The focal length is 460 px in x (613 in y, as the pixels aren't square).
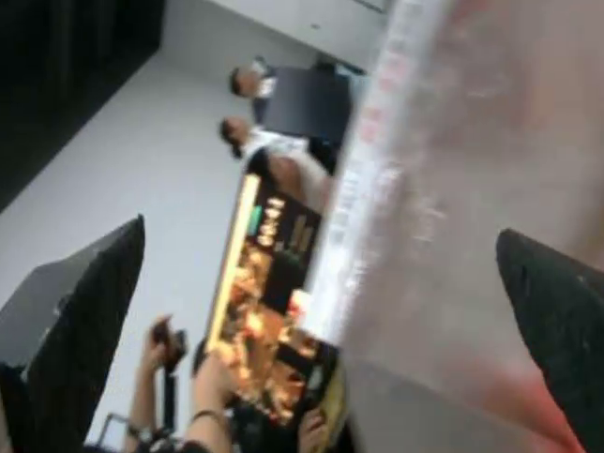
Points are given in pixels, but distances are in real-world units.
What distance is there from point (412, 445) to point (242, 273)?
1182mm

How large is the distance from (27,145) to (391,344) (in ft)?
15.01

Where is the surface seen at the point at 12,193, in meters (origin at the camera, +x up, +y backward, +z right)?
(0.206, -3.725, -2.420)

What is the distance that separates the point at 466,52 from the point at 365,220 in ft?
0.36

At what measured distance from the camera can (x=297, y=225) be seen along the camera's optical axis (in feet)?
4.51

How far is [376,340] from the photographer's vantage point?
0.38 metres

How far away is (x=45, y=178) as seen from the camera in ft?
13.26

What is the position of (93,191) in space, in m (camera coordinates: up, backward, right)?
(0.239, -4.164, -1.929)

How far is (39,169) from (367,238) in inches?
175.03

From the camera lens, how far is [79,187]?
4.13 metres

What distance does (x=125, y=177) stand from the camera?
14.287ft

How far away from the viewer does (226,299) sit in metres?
1.52

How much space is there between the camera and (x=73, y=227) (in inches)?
150.11

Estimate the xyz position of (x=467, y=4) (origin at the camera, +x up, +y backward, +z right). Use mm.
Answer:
(99, -279, 98)

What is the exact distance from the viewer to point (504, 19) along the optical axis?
0.910 feet

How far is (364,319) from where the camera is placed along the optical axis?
37.1cm

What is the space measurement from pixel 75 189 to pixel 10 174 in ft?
1.70
